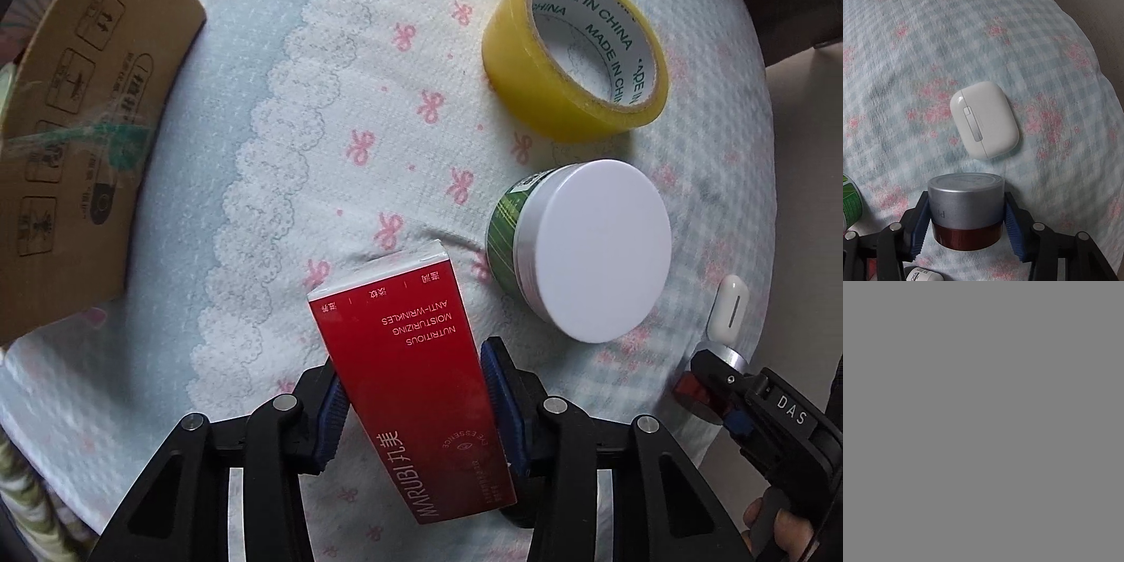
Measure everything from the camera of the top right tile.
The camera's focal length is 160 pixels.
Find the real distance, not the image one, between the blue-checked floral cloth at (913,55) and the white earbud case at (984,119). Roughly is fine. Write numbers in words.
Four inches

Is the white earbud case at (984,119)'s width under 2.7 inches? Return a boolean.
True

